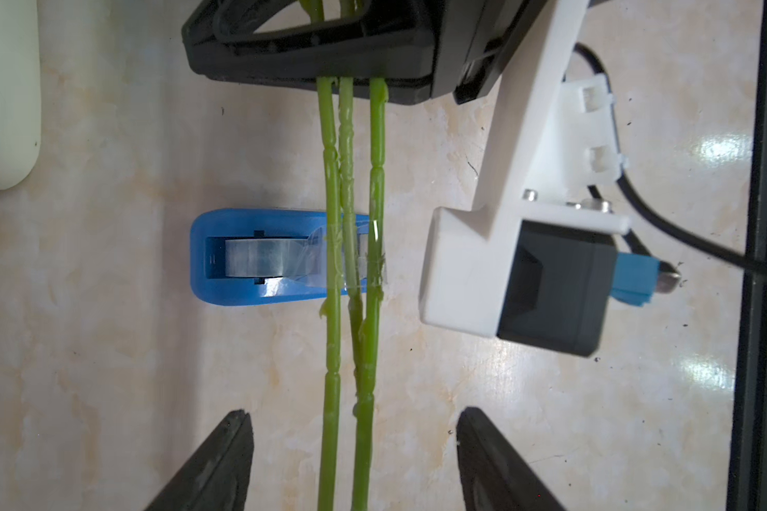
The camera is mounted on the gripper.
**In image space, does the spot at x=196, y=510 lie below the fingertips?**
Yes.

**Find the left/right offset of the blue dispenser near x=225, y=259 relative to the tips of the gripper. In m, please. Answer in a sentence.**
With respect to the gripper tips, the lateral displacement of the blue dispenser near x=225, y=259 is 0.072 m left.

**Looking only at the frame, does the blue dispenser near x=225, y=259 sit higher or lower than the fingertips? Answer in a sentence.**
In the frame, the blue dispenser near x=225, y=259 appears higher than the fingertips.

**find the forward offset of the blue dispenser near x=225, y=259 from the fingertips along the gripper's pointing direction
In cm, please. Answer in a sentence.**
The blue dispenser near x=225, y=259 lies ahead of the gripper tips, along the gripper axis, by 11.1 cm.

